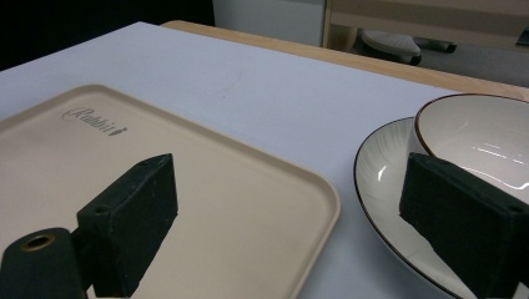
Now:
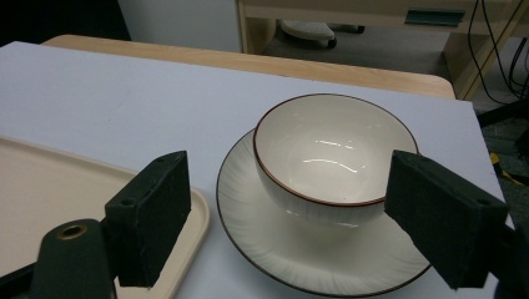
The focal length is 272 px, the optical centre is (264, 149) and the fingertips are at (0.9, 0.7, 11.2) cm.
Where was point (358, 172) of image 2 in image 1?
[520, 190]
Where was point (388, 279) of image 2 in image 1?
out of view
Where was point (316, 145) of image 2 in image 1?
[476, 152]
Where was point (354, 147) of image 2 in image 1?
[524, 162]
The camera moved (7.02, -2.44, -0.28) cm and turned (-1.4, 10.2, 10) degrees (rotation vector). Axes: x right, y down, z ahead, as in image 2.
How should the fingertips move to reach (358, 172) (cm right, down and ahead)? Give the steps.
In image 1: (520, 190)
Lens distortion: small
Corrected for the turn = (520, 190) rotated by (1.4, -10.2, -10) degrees = (443, 143)
Shift in x = 443 - 358 = 85 px
Pixels from centre = 443 - 264 = 179 px
Depth = (focal length · move right - pixels from centre · move ahead) / shift = (272 · 7.02 - 179 · (-0.28)) / 85 = (1909.44 - (-50.12)) / 85 = 1959.56 / 85 = 23.1 cm
Right of the camera = (x - centre x) · depth / focal length = (358 - 264) · 23.1 / 272 = 8.0 cm
Down from the camera = (y - centre y) · depth / focal length = (172 - 149) · 23.1 / 272 = 2.0 cm
From the fingertips = (right, down, depth) - fingertips = (8.0, 2.0, 23.1) - (0.9, 0.7, 11.2) = (7.1, 1.3, 11.9) cm
Between the fingers? no
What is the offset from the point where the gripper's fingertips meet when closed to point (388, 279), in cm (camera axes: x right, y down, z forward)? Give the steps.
In image 1: out of view, so can't triangulate
Depth ≈ 17.1 cm
Right of the camera ≈ 7.9 cm
Down from the camera ≈ 8.3 cm
From the fingertips = (right, down, depth) - fingertips = (7.9, 8.3, 17.1) - (0.9, 0.7, 11.2) = (7.0, 7.6, 5.9) cm
Between the fingers? no
